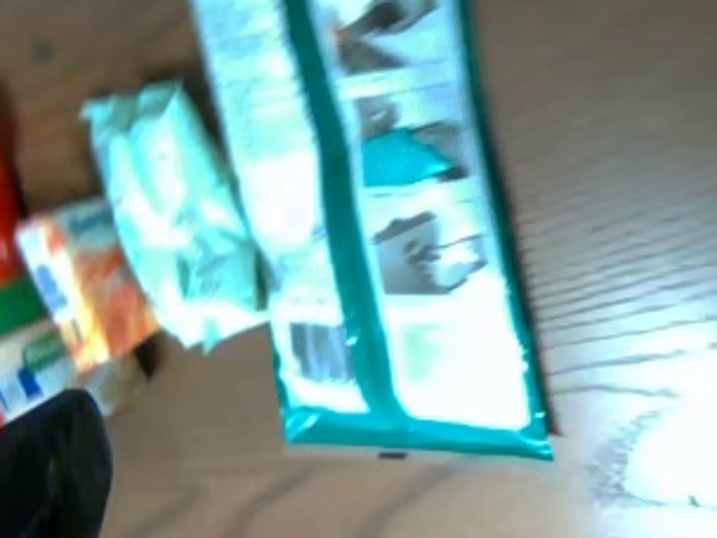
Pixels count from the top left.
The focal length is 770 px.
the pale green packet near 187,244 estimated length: 12.5 cm
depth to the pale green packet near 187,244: 36.3 cm
